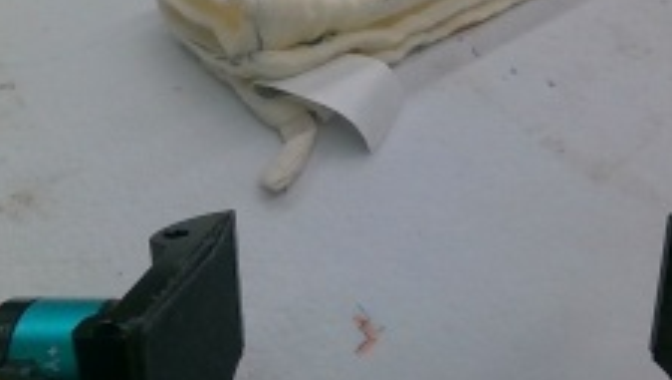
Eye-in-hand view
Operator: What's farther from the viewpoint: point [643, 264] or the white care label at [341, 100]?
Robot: the white care label at [341, 100]
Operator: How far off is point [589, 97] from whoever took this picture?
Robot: 224 millimeters
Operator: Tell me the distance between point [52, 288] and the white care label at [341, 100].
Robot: 97 millimeters
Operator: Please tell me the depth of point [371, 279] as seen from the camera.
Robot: 173 millimeters
